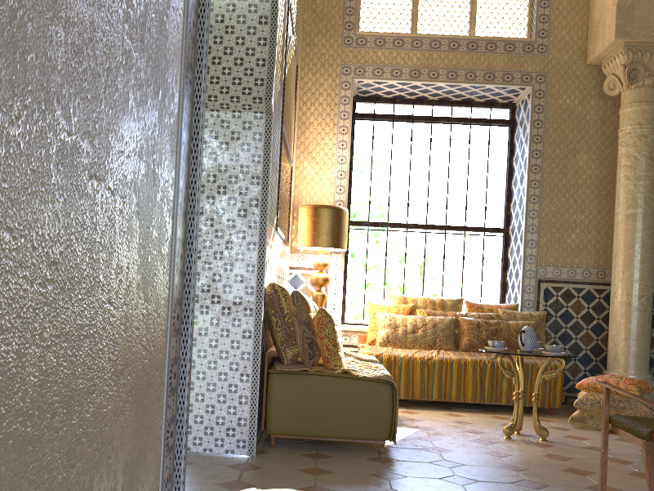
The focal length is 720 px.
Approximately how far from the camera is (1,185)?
1298mm

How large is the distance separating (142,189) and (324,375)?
4772mm

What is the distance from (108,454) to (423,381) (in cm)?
839

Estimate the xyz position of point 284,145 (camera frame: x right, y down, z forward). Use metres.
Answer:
(-0.53, -1.23, 9.03)

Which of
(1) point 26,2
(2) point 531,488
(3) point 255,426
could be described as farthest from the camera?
(3) point 255,426

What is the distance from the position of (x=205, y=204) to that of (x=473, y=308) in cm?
598

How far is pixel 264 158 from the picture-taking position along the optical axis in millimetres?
6552

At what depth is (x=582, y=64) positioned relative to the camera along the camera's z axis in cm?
1175

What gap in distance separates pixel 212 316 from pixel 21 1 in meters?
5.24

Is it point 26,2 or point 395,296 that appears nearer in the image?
point 26,2

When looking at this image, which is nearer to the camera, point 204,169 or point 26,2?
point 26,2

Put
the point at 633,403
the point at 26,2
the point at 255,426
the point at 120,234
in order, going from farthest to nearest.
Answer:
the point at 633,403
the point at 255,426
the point at 120,234
the point at 26,2

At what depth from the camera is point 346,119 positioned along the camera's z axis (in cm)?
1168

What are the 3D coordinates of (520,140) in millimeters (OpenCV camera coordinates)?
(3185, -1711, 12194)

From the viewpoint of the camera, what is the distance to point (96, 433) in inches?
74.6

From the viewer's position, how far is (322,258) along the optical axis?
10.7 meters

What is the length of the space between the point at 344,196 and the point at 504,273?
3.14 m

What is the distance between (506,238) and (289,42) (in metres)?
5.67

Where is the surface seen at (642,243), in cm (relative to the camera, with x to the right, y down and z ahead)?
(454, -1, 1061)

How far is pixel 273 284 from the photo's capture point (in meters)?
7.08

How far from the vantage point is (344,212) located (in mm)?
10572

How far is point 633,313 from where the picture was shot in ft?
34.6

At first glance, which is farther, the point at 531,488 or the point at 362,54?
the point at 362,54
